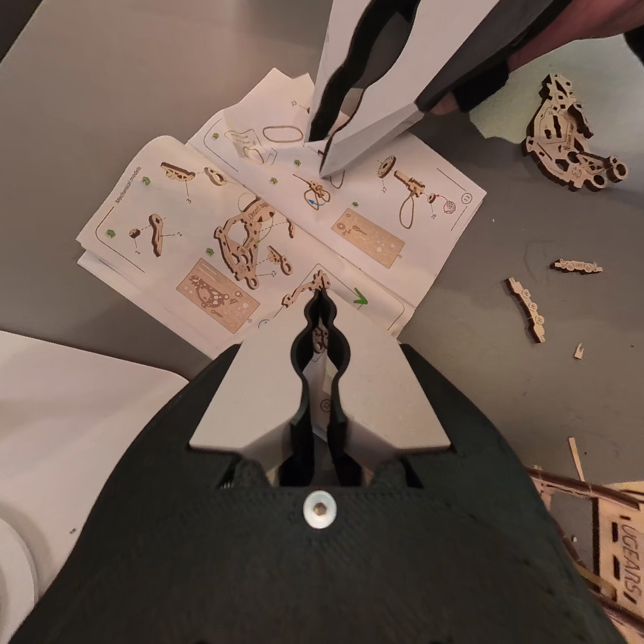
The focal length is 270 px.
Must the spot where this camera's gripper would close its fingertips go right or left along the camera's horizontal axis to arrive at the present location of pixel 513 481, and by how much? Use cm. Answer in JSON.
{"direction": "right", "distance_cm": 4.0}

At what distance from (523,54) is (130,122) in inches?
8.24

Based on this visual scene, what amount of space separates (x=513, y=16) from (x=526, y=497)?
14.6 centimetres

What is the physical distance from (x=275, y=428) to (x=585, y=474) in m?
0.18

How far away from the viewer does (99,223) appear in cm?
15.0

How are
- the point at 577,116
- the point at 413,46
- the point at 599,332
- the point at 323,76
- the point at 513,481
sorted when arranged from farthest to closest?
the point at 577,116, the point at 599,332, the point at 323,76, the point at 413,46, the point at 513,481

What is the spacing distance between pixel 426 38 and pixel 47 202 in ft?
0.67

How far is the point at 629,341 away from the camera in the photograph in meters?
0.17

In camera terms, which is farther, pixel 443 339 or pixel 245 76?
pixel 245 76

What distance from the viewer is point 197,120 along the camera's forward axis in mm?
169

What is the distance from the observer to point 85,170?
0.509ft

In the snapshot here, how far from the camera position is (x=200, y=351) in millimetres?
142

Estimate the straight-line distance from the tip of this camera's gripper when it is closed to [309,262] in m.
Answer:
0.02

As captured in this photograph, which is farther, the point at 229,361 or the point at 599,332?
the point at 599,332

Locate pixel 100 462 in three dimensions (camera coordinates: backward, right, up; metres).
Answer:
(-0.124, -0.102, -0.065)

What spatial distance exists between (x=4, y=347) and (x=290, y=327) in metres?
0.14

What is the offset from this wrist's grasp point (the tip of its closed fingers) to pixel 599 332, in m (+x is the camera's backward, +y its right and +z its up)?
(-0.015, 0.171, -0.022)

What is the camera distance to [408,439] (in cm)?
6.5

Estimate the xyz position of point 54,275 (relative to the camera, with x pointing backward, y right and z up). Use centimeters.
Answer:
(-14.2, -14.1, 2.4)

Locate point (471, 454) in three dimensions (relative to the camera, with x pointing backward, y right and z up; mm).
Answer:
(-62, 34, -30)

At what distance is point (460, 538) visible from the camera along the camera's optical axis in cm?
4.5

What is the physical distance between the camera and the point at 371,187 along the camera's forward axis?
16.9cm

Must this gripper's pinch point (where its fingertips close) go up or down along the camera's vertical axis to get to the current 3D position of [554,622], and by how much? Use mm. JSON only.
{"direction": "down", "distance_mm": 57}

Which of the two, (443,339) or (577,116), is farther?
(577,116)

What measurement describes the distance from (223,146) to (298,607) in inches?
8.08

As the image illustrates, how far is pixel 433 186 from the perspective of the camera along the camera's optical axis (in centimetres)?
17.2

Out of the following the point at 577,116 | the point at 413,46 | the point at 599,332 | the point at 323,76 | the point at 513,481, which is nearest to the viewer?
the point at 513,481
